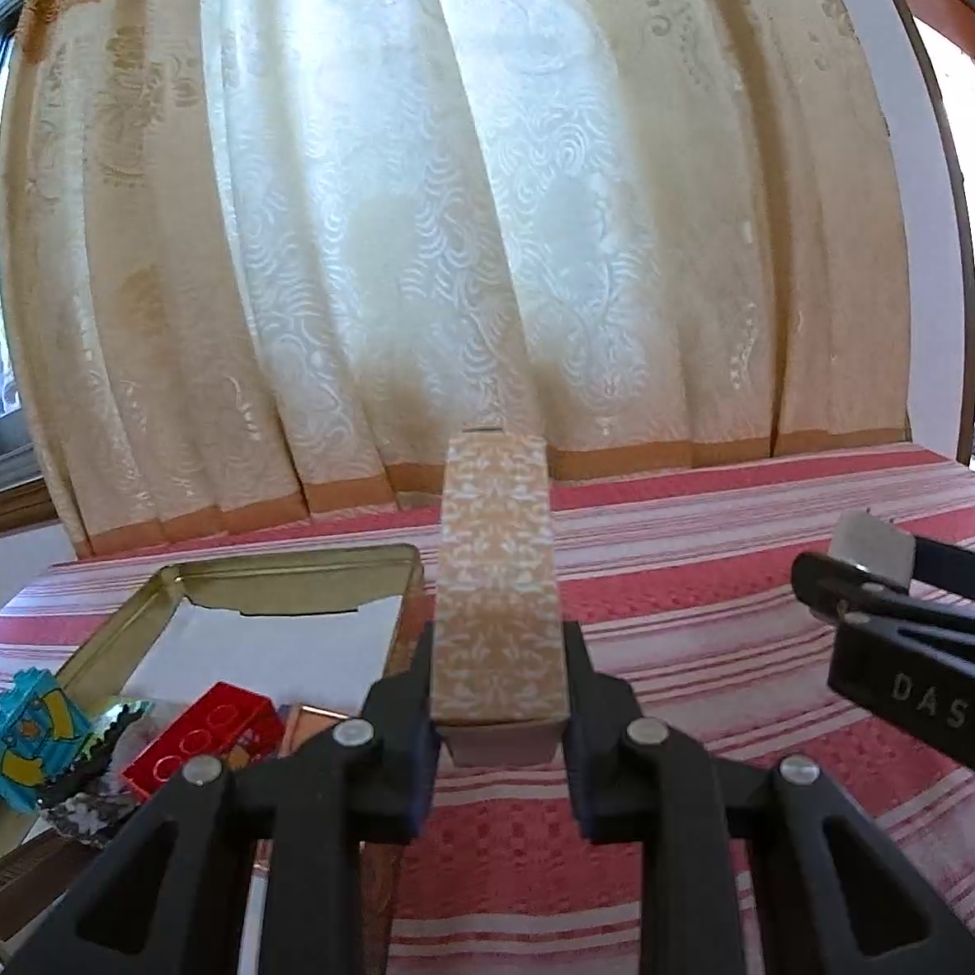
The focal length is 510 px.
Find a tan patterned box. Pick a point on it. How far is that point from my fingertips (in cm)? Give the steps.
Where the fingertips would meet: pixel (499, 641), depth ≈ 13.1 cm
Tan patterned box: pixel (498, 647), depth ≈ 9.3 cm
Ahead = object depth - fingertip depth = 9.3 - 13.1 = -3.8 cm
Right of the fingertips ≈ 0.0 cm
Down from the fingertips ≈ -0.9 cm
Distance = sqrt(ahead^2 + right^2 + down^2) = sqrt((-3.8)^2 + 0.0^2 + (-0.9)^2) = 3.9 cm
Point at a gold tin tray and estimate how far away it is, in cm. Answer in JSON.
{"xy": [319, 591], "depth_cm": 31.0}
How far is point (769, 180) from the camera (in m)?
0.383
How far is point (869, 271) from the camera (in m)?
0.421
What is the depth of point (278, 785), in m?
0.069
